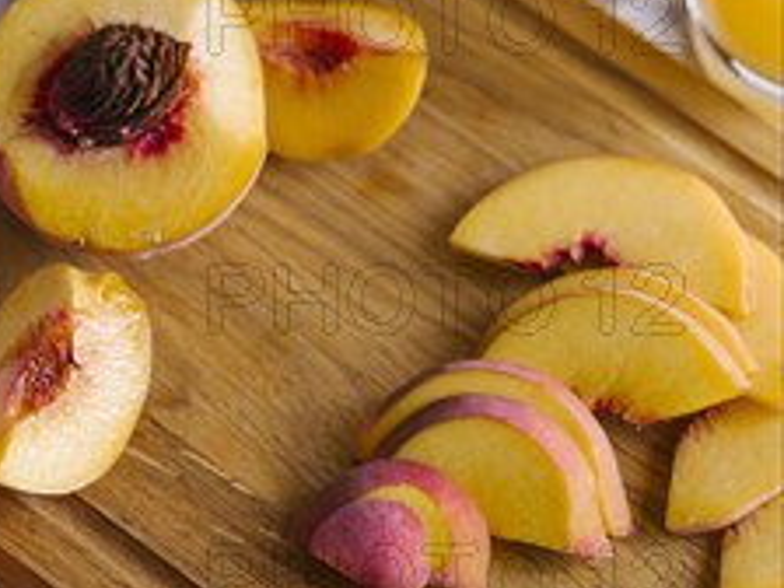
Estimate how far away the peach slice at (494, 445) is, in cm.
84.4
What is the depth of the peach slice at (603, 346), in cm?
85.0
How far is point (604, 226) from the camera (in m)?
0.871
